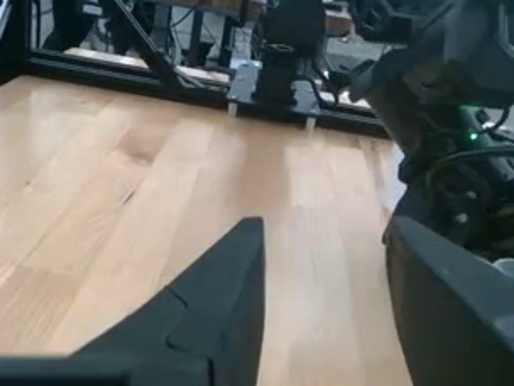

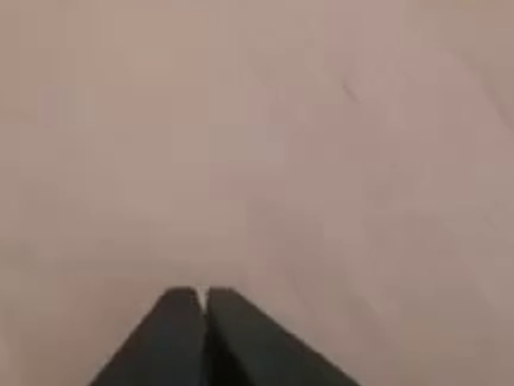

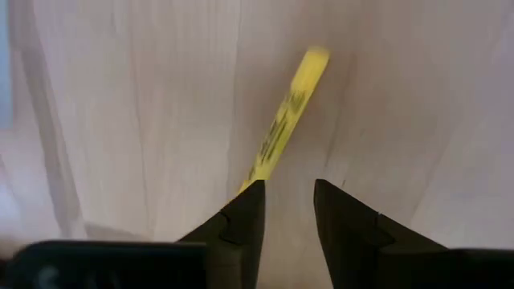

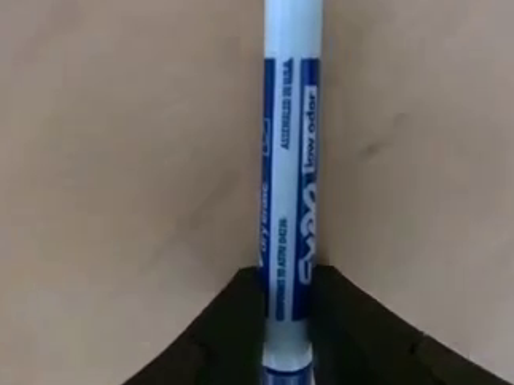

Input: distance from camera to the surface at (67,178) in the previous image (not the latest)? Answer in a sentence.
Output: The photo places the surface at (67,178) in the previous image (not the latest) at a depth of 152mm.
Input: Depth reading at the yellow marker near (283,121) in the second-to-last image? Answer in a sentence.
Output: Measured from the camera, the yellow marker near (283,121) in the second-to-last image is 116mm away.
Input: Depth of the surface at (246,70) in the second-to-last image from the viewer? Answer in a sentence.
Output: From the lens, the surface at (246,70) in the second-to-last image is about 112mm away.
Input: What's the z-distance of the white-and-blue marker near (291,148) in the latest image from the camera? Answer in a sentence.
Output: Measured from the camera, the white-and-blue marker near (291,148) in the latest image is 95mm away.
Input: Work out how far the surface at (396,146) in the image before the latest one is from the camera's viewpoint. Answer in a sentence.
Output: The surface at (396,146) in the image before the latest one is at a depth of 117mm.
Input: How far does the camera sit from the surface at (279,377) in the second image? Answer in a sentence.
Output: In camera coordinates, the surface at (279,377) in the second image has a depth of 79mm.
